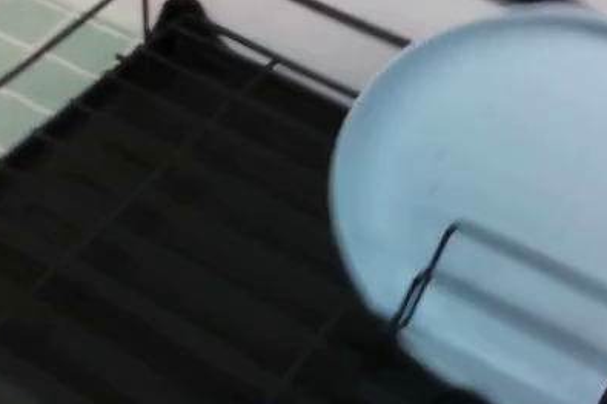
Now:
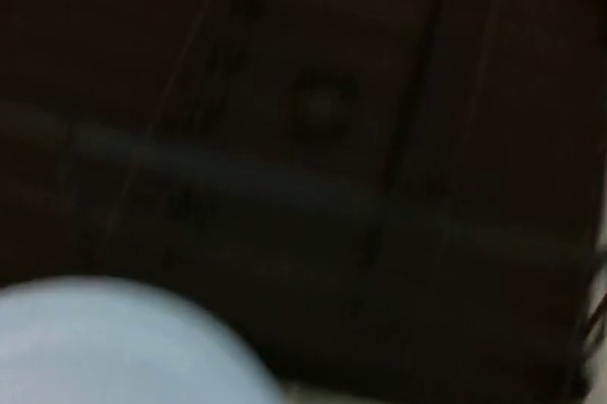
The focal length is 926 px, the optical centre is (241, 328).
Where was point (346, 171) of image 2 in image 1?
out of view
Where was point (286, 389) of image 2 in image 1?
out of view
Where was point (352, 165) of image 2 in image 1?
out of view
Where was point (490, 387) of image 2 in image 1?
out of view
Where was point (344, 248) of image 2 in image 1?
out of view
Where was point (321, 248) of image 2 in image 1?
out of view
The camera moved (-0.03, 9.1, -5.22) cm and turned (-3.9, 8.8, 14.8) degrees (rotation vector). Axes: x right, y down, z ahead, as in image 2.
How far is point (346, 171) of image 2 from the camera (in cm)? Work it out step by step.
In image 1: out of view, so can't triangulate
Depth ≈ 45.3 cm
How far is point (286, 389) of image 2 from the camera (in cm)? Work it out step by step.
In image 1: out of view, so can't triangulate
Depth ≈ 39.5 cm
